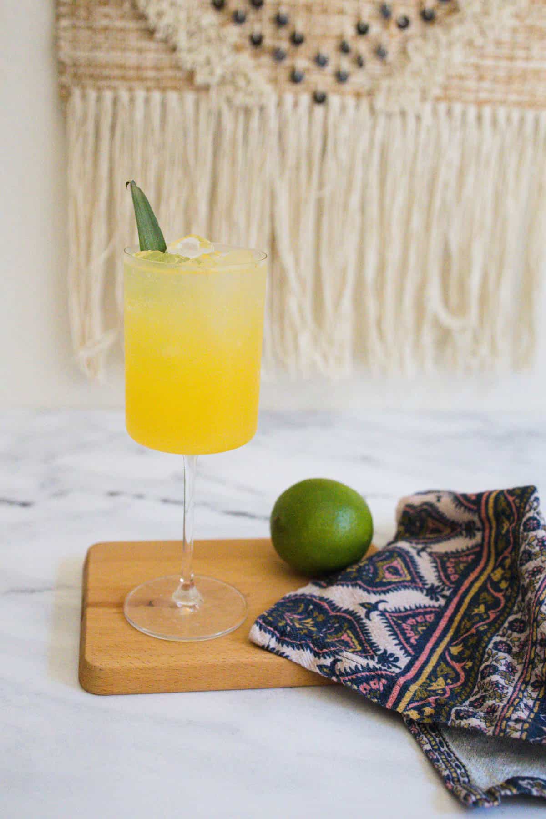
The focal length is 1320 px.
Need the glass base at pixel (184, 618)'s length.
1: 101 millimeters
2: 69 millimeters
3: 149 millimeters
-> 2
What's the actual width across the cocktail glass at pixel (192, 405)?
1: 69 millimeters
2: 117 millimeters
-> 1
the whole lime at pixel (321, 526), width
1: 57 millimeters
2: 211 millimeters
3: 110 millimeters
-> 1
